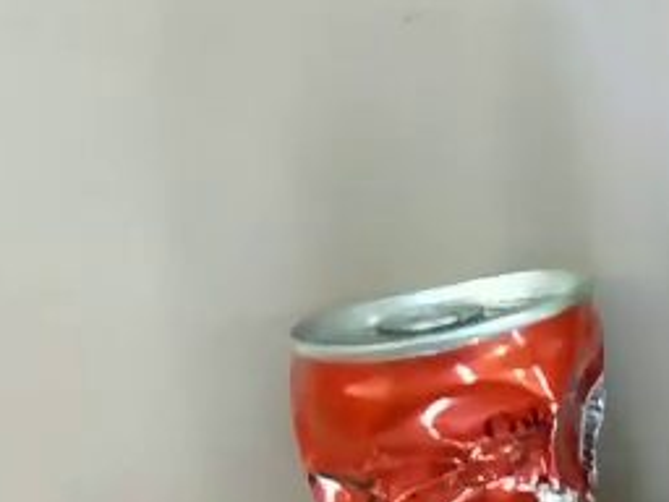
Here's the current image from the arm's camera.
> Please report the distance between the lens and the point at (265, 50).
roughly 18.1 cm
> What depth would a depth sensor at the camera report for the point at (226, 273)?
roughly 18.6 cm
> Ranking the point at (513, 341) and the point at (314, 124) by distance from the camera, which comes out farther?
the point at (314, 124)
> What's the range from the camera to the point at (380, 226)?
roughly 18.1 cm
